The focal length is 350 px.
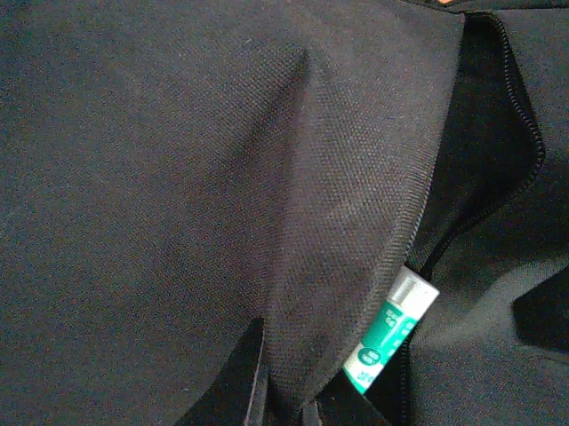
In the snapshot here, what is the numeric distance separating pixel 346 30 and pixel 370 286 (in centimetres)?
10.3

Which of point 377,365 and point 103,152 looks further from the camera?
point 103,152

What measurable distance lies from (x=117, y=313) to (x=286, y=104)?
0.123m

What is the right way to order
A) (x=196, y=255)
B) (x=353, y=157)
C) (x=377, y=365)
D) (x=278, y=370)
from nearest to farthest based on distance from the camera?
1. (x=278, y=370)
2. (x=353, y=157)
3. (x=377, y=365)
4. (x=196, y=255)

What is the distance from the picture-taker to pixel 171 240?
0.161 metres

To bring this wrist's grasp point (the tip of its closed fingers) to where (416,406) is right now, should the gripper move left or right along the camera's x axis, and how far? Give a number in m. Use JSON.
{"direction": "right", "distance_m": 0.057}

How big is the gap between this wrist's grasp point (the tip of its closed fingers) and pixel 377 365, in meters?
0.046

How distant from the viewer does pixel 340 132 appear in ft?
0.330

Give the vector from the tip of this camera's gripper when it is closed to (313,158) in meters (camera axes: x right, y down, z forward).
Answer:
(0.008, -0.050, 0.004)

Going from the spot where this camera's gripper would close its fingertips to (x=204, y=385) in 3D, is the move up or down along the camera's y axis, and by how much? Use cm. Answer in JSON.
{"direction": "down", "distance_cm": 3.8}

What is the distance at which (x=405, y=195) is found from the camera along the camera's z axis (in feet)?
0.292

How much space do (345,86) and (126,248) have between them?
122 millimetres

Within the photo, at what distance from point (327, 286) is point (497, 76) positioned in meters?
0.152

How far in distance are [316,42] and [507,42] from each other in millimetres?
99

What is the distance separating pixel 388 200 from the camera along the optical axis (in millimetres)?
88

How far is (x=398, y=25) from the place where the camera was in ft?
0.455

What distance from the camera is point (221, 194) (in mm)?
155

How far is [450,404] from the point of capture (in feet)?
0.471

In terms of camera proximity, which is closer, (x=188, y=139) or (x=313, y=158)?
(x=313, y=158)

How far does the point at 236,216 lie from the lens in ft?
0.491

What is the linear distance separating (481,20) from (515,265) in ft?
0.381

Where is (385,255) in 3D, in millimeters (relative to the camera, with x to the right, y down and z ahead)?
(25, 10, 82)

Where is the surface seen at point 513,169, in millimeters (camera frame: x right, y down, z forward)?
(108, -21, 160)

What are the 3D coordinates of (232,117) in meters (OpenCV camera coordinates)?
(-0.021, -0.043, 0.152)

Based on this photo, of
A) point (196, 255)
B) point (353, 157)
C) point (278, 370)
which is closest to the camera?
point (278, 370)

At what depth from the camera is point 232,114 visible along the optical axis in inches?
5.97

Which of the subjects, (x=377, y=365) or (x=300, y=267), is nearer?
(x=300, y=267)
